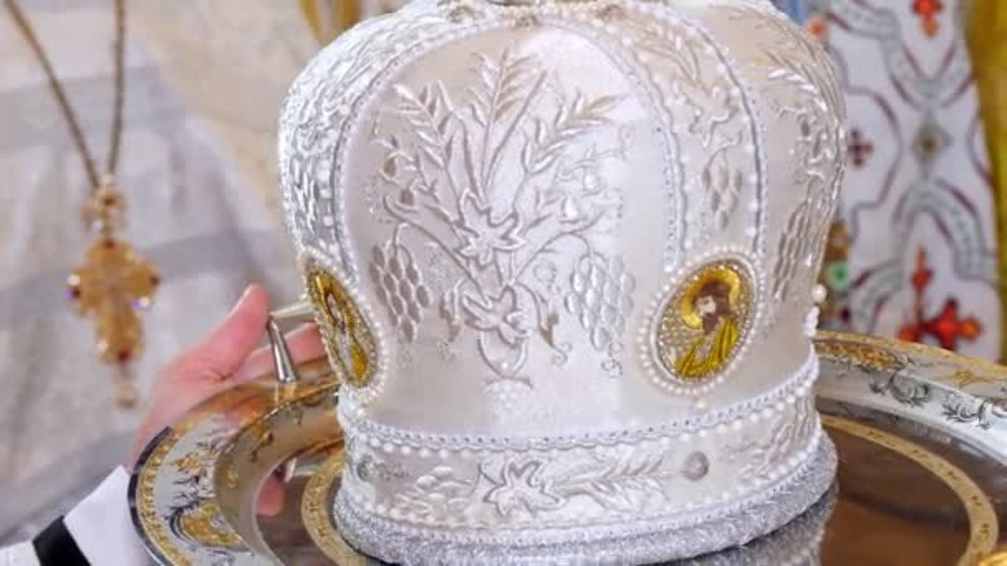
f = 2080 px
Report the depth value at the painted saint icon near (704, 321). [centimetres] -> Its depth is about 78.1 centimeters.
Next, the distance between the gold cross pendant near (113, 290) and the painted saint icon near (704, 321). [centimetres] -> ~52.0 centimeters
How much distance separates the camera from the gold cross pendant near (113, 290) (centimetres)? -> Depth: 120.5 centimeters.
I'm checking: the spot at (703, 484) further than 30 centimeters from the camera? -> Yes
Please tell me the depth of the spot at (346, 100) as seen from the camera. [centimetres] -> That's 77.1 centimeters.
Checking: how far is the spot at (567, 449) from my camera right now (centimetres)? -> The spot at (567, 449) sits about 77.6 centimeters away.
